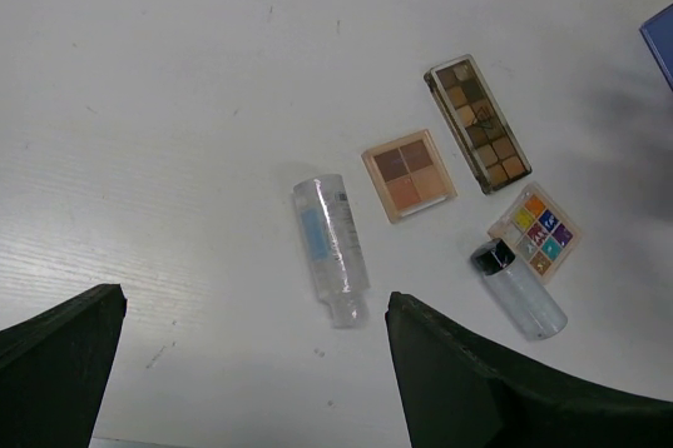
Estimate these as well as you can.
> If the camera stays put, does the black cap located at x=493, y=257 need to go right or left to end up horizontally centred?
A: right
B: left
B
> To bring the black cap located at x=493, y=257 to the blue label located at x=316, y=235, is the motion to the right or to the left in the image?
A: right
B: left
B
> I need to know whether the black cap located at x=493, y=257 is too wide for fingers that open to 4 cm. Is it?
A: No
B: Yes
A
